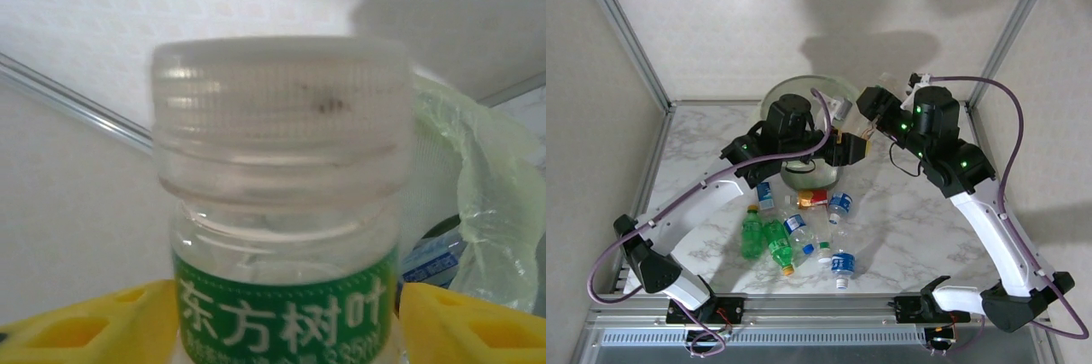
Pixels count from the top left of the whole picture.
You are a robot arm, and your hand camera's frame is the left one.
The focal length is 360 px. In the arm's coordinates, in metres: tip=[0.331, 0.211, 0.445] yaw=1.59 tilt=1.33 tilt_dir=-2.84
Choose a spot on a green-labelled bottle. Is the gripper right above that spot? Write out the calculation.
Green-labelled bottle: pixel (283, 215)
Spot straight below the gripper: (289, 300)
Error right in the picture ≈ 0.013 m
Error up in the picture ≈ 0.014 m
Picture right, in the arm's axes = (cos(yaw), sin(yaw)) = (cos(1.59), sin(1.59)) = (-0.019, 1.000)
Picture up, in the arm's axes = (-sin(yaw), cos(yaw)) = (-1.000, -0.019)
Move = error right × picture right + error up × picture up = 0.013 × (-0.019, 1.000) + 0.014 × (-1.000, -0.019) = (-0.014, 0.013) m
New position = tip + move = (0.331, 0.211) + (-0.014, 0.013) = (0.317, 0.224) m
Distance to move = √((-0.014)² + 0.013²) = 0.019 m
Lined up (within 0.02 m)? 0.019 < 0.02, so yes
